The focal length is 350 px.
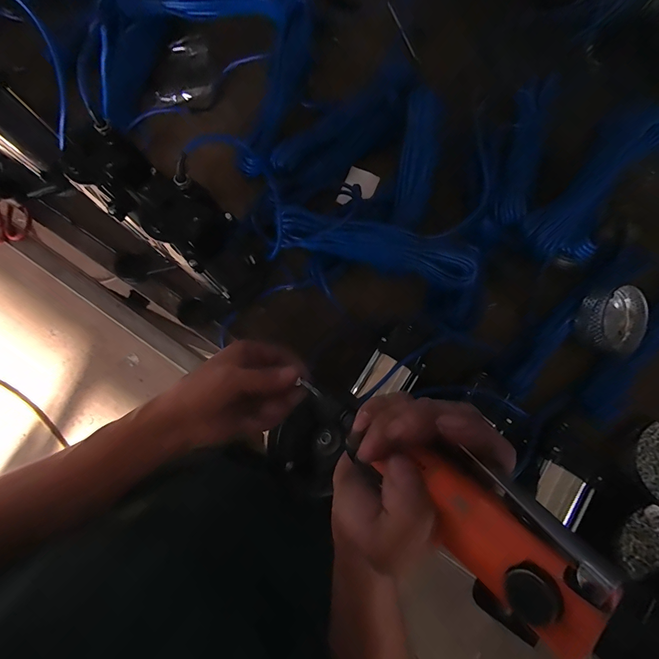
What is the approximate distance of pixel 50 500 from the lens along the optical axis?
310mm

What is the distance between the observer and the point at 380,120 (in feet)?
2.30

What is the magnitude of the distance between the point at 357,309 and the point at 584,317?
14.84 inches

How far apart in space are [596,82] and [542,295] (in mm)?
500

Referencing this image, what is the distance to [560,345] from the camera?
23.69 inches

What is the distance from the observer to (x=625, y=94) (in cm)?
73.0

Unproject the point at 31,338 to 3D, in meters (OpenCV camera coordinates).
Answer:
(-1.534, 0.048, 1.824)

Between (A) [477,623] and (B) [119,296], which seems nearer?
(B) [119,296]

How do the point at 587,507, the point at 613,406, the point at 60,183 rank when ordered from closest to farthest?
1. the point at 587,507
2. the point at 613,406
3. the point at 60,183

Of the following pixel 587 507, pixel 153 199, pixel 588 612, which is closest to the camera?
pixel 588 612

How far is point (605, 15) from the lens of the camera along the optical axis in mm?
713

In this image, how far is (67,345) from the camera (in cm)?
154.3

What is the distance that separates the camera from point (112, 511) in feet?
0.99

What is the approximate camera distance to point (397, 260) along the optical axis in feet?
2.00

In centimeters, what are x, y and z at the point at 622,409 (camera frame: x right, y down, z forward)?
(48.7, 13.4, 58.8)

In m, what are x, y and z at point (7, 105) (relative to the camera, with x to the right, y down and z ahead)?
(-0.509, -0.353, 0.559)

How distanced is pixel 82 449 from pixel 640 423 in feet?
2.54

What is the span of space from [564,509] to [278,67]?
908mm

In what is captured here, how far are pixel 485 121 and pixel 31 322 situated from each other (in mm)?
2169

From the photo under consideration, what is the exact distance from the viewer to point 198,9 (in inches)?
28.51

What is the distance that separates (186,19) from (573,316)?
0.96 metres

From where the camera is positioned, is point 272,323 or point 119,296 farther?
point 119,296
